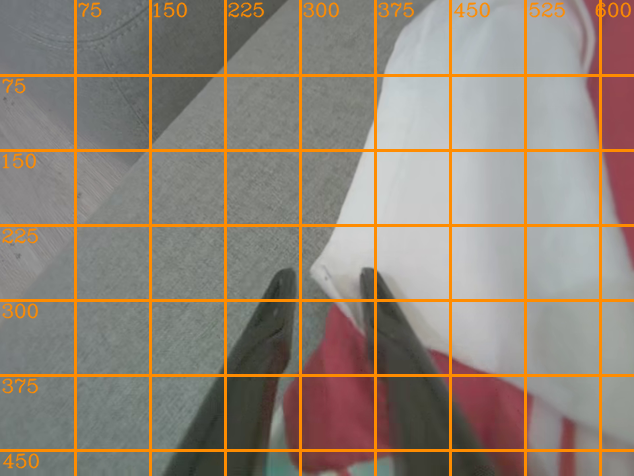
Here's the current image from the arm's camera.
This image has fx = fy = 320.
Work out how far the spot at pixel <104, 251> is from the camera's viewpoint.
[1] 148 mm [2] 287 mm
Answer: [1]
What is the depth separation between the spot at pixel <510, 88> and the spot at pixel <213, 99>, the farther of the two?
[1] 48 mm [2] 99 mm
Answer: [1]
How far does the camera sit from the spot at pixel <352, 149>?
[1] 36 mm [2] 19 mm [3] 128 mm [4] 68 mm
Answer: [3]
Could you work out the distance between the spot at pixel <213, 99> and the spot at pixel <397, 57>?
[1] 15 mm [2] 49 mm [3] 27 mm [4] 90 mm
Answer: [4]
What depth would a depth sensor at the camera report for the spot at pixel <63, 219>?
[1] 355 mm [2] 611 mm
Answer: [2]
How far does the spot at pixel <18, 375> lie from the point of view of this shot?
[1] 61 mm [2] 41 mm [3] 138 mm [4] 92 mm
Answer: [3]
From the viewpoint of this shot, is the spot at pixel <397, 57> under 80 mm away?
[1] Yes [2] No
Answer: [2]
